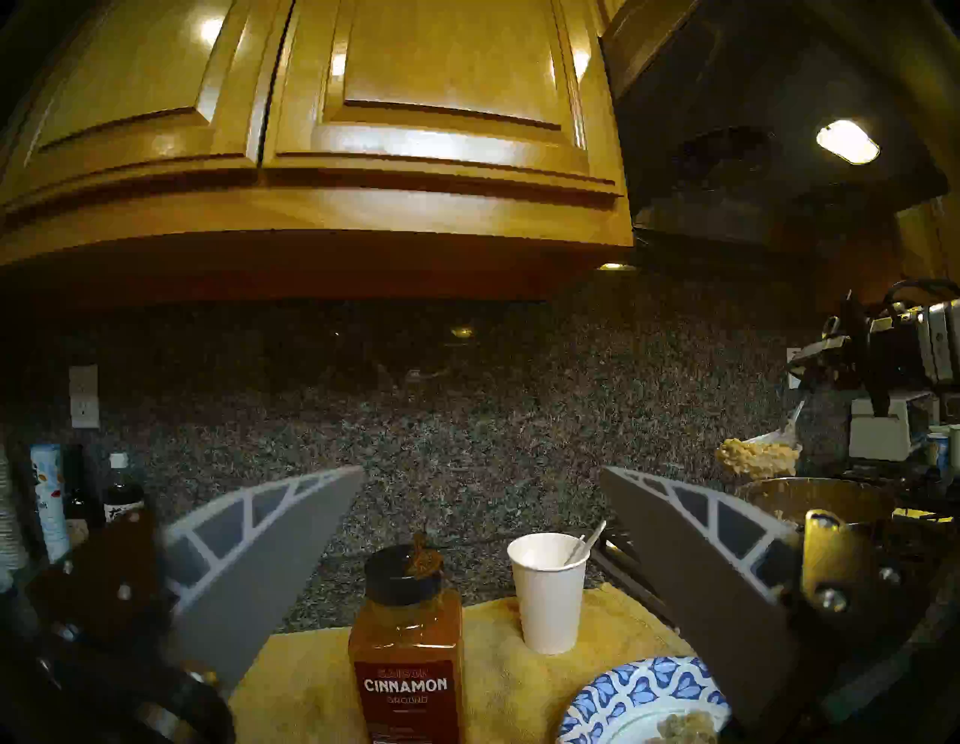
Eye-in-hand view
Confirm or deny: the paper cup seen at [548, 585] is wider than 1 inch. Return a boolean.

True

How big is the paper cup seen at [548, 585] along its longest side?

5.0 inches

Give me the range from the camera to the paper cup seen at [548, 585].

13.4 inches

